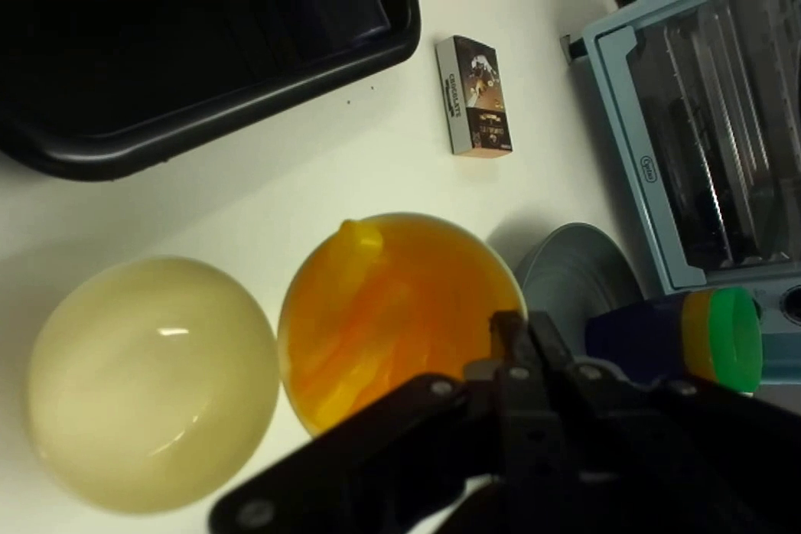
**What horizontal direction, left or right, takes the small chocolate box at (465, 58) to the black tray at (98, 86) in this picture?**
left

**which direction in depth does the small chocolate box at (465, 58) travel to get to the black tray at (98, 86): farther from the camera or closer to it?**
closer

